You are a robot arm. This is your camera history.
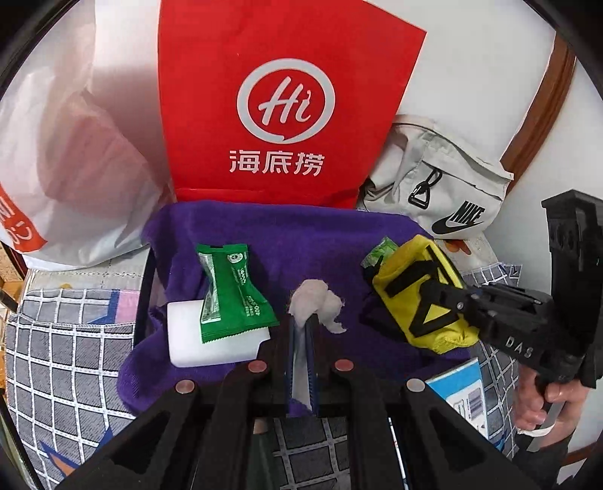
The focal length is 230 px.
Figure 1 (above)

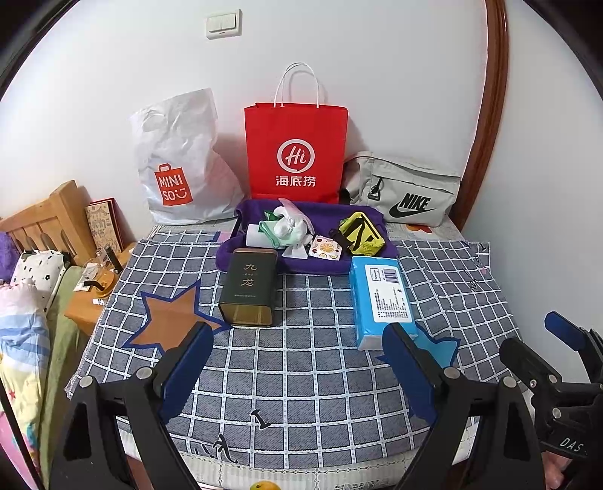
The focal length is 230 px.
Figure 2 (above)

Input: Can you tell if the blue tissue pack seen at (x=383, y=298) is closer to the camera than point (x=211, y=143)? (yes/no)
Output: Yes
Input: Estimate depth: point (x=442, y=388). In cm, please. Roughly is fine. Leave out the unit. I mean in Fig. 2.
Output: 6
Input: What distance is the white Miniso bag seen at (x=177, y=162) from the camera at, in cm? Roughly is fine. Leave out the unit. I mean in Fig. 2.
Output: 40
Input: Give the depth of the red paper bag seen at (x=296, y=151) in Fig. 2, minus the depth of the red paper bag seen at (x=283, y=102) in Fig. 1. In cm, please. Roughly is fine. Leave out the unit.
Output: 32
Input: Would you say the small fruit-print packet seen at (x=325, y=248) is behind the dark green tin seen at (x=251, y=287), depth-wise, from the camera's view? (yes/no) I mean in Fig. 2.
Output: Yes
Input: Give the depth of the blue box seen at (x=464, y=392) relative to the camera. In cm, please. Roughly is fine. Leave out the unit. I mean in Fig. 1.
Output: 15
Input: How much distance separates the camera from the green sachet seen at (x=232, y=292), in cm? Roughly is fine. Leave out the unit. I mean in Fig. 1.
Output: 17
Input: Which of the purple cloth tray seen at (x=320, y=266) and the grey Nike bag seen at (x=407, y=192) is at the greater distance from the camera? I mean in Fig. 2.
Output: grey Nike bag
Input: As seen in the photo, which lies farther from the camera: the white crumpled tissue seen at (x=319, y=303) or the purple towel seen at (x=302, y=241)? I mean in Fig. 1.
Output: purple towel
